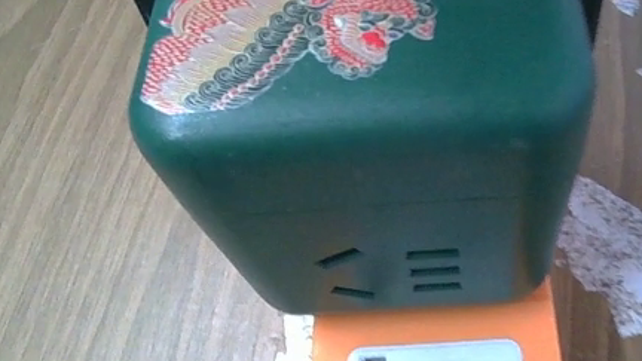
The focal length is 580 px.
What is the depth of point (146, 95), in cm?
6.7
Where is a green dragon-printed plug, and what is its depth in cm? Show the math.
Location: (363, 100)
Opposite edges: (133, 98), (592, 98)
Span in pixels = 592 - 133 = 459 px
Real span ≈ 5.3 cm
Distance from the camera = focal length × real span / span in pixels = 580 × 5.3 / 459 = 6.7 cm
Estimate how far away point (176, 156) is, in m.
0.066
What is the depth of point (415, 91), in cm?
6.4
